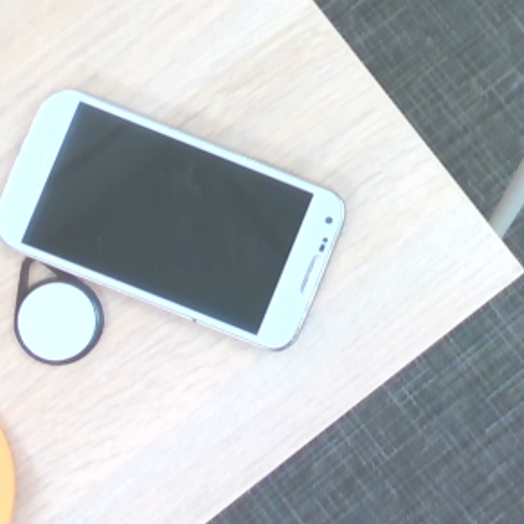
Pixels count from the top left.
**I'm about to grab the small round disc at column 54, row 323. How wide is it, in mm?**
approx. 35 millimetres

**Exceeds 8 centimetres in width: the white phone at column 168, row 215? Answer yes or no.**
no

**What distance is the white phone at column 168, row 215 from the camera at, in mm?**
approx. 422 millimetres

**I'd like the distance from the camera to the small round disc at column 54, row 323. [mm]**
approx. 427 millimetres

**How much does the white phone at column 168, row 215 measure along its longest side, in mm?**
approx. 127 millimetres

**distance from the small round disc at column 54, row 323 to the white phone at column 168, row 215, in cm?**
approx. 6.2 centimetres

